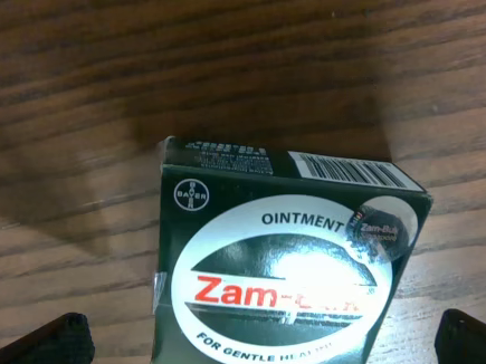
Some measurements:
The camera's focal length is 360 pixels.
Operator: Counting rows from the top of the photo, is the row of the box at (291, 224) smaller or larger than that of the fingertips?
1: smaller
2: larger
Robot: 1: smaller
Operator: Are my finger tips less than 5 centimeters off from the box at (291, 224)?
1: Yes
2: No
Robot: 1: Yes
